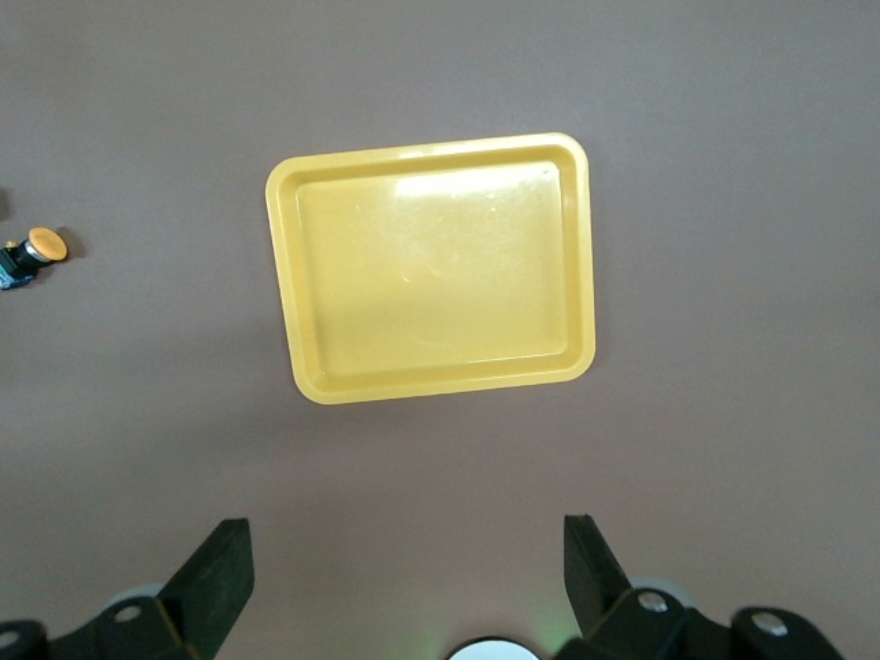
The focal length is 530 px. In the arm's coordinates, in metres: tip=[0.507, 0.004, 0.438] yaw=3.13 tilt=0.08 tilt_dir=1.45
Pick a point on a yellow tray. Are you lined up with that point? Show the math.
Yellow tray: at (435, 261)
Where the gripper would land: (432, 309)
Gap right in the picture ≈ 0.003 m
Gap up in the picture ≈ 0.053 m
Picture right, in the arm's axes = (cos(yaw), sin(yaw)) = (cos(3.13), sin(3.13)) = (-1.000, 0.012)
Picture up, in the arm's axes = (-sin(yaw), cos(yaw)) = (-0.012, -1.000)
Move = gap right · picture right + gap up · picture up = 0.003 · (-1.000, 0.012) + 0.053 · (-0.012, -1.000) = (-0.004, -0.053) m
New position = tip + move = (0.507, 0.004) + (-0.004, -0.053) = (0.503, -0.049) m
Distance to move = √((-0.004)² + (-0.053)²) = 0.053 m
Lined up (within 0.02 m)? 0.053 ≥ 0.02, so no
